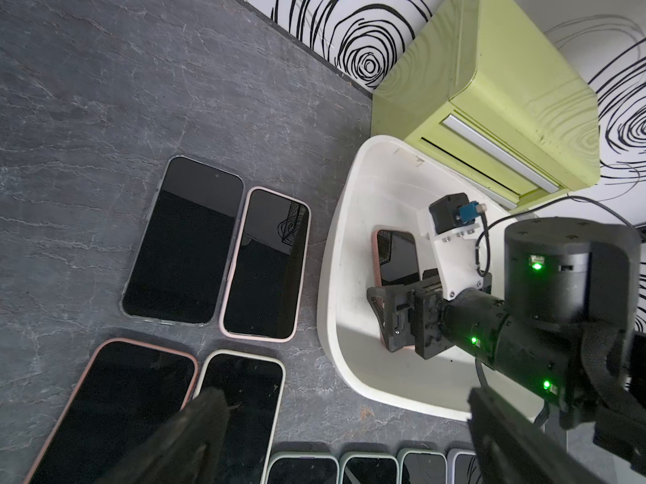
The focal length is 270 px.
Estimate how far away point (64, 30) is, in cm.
25.6
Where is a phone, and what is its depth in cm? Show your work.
Position in the image: (177, 274)
Edges: (164, 322), (203, 164)
Span in the image = sqrt((203 - 164)^2 + (322 - 164)^2) = 163 px
True span ≈ 15.0 cm
Depth = focal length * true span / span in the image = 270 * 15.0 / 163 = 24.8 cm
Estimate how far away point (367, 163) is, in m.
0.34
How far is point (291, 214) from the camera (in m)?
0.32
